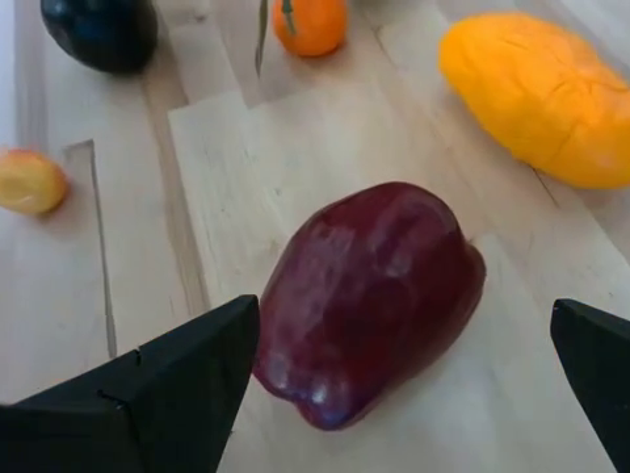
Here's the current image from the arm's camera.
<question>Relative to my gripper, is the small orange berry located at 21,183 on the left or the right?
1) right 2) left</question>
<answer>2) left</answer>
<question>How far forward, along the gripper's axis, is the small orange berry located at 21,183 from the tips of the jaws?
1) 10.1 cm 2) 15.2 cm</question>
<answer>1) 10.1 cm</answer>
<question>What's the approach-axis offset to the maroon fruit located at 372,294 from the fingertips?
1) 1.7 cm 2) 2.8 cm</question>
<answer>1) 1.7 cm</answer>
